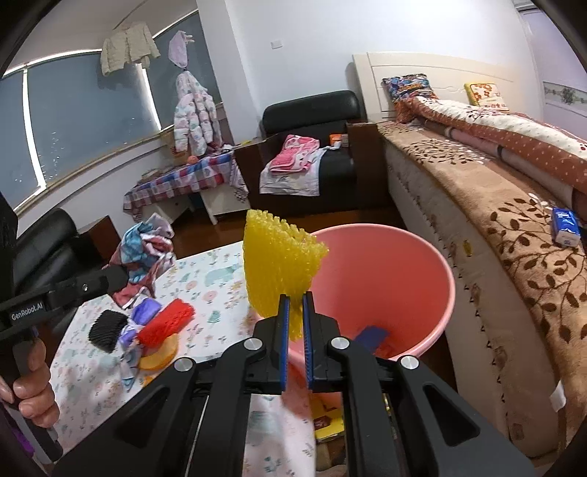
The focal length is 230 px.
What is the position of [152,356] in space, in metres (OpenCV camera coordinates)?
(-0.179, 0.144, 0.218)

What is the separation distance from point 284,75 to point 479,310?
2.071 meters

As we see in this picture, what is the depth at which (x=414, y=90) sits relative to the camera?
121.5 cm

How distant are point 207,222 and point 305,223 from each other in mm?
932

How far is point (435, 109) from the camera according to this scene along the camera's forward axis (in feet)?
2.767

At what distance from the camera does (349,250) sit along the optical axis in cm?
33.0

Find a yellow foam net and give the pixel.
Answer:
(279,264)

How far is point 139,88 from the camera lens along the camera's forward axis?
5.428 feet

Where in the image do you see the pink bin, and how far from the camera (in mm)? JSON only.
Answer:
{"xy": [385, 279], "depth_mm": 324}

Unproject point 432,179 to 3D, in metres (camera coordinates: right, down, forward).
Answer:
(0.400, -0.180, 0.551)

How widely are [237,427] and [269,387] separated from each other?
0.074 ft

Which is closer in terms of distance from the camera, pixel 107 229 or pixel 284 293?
pixel 284 293

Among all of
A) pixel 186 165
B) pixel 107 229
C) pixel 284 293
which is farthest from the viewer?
pixel 186 165

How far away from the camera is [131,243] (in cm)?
13.0

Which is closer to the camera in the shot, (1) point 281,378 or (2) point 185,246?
(1) point 281,378

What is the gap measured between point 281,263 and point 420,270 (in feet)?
0.735

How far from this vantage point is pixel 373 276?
33.5cm

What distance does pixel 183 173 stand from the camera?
1.492 metres

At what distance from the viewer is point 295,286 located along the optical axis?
114 millimetres
